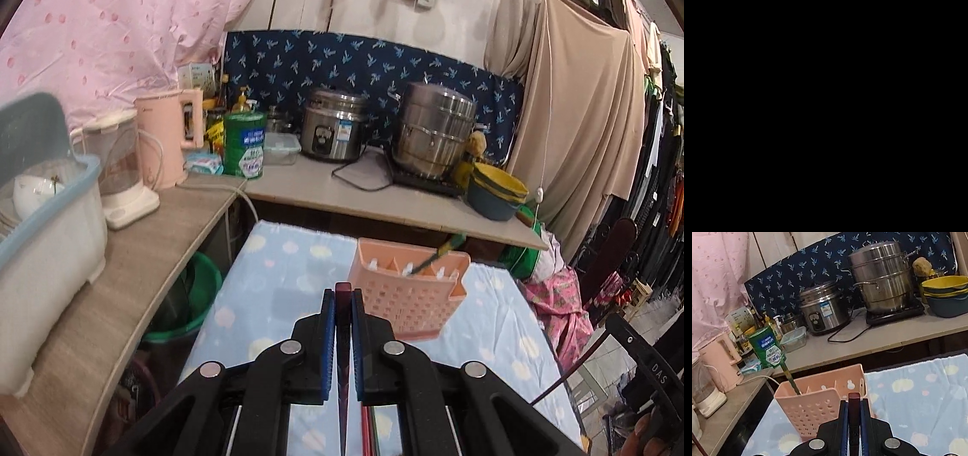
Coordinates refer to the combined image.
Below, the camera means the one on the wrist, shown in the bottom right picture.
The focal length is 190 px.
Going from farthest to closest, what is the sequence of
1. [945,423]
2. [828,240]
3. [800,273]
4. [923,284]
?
[800,273] → [828,240] → [923,284] → [945,423]

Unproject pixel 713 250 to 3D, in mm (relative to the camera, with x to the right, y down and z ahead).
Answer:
(-790, -621, 1004)

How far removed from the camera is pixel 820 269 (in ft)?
3.903

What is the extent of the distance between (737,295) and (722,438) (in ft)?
3.490

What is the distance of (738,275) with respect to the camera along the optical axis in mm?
1236

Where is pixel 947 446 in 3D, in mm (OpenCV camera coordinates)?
(210, 186, 268)

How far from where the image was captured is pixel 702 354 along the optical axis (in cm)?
74.0

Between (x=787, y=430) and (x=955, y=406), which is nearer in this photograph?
(x=955, y=406)

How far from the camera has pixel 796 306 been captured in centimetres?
137.3

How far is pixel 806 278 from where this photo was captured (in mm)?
1240

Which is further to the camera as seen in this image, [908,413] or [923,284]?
[923,284]

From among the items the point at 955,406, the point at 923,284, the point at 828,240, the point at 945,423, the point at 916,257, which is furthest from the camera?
the point at 828,240

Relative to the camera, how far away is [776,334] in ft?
4.029

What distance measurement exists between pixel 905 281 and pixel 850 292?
0.480 m

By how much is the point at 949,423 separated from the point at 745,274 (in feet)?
5.048

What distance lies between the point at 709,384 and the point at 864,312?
95.6 centimetres

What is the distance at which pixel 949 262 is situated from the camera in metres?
0.880

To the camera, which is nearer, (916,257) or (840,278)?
(916,257)

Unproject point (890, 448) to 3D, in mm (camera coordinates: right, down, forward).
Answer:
(24, 43, 69)

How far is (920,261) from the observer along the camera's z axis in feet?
2.766

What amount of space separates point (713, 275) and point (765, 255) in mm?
446

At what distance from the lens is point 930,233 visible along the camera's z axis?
2.887 ft

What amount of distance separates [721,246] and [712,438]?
1168 mm
